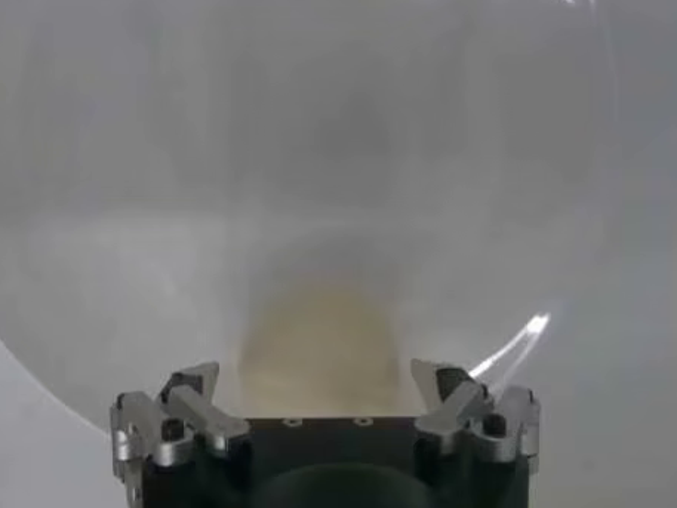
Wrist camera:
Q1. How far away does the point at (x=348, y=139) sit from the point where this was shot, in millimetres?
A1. 242 millimetres

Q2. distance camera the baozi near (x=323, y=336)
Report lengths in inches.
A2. 10.1 inches

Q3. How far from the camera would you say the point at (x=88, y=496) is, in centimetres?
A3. 24.8 centimetres

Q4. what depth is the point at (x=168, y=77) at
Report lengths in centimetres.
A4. 21.9 centimetres

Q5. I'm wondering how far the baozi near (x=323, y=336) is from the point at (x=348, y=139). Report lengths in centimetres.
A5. 10.1 centimetres

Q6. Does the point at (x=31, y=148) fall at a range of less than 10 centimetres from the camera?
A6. no

